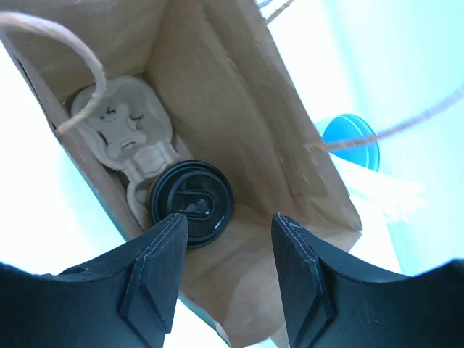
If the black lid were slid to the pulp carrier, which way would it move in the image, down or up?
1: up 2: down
1
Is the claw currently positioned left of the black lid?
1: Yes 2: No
2
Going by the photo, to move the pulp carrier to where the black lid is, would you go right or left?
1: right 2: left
1
